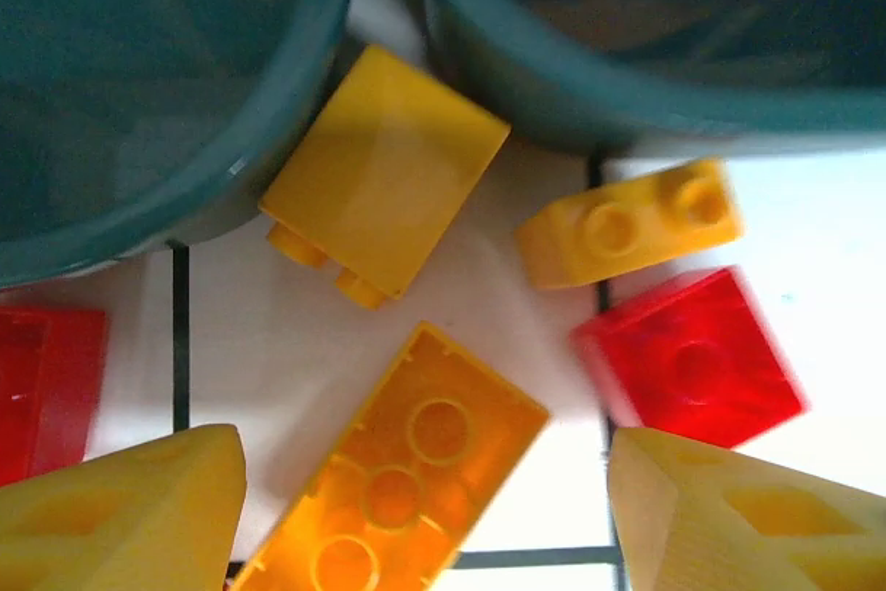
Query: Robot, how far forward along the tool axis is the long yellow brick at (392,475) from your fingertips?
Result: 1.3 centimetres
